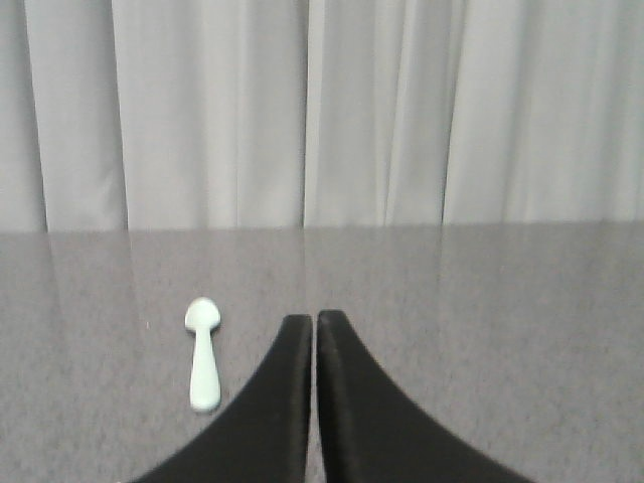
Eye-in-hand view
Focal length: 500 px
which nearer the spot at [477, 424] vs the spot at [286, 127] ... spot at [477, 424]
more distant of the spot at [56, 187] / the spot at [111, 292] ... spot at [56, 187]
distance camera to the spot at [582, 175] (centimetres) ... 82.3
